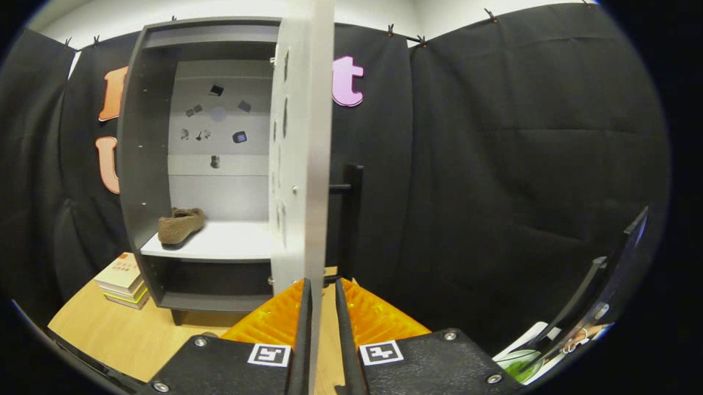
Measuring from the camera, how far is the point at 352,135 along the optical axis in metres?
1.082

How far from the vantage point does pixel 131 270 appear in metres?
0.544

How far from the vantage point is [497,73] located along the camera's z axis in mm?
776

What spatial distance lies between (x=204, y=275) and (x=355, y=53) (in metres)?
1.298

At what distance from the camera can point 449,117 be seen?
1060 millimetres

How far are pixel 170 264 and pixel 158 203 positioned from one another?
24.7 cm

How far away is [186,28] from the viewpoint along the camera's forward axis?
29.7cm

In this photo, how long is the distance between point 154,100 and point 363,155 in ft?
2.950

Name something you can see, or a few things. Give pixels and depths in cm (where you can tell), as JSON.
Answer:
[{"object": "white shelf", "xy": [223, 241], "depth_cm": 55.1}, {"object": "black bar handle", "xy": [354, 194]}, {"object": "wooden table", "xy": [121, 337]}, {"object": "dark grey shoe cabinet", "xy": [150, 127], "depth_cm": 43.0}, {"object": "brown shoe", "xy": [181, 225], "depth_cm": 45.2}]

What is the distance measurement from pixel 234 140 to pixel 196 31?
16.31 inches

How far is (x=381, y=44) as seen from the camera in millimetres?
1053

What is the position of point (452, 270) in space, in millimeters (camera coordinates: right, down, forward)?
(522, 430, 1109)

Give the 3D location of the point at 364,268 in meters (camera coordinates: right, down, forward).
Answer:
(0.079, 0.439, 1.252)

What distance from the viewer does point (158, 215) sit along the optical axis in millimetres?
513

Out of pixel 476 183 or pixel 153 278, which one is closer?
pixel 153 278

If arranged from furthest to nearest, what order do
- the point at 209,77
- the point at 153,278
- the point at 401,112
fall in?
the point at 401,112 > the point at 209,77 > the point at 153,278

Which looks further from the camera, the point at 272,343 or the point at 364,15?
the point at 364,15

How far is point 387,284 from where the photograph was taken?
1.352 metres
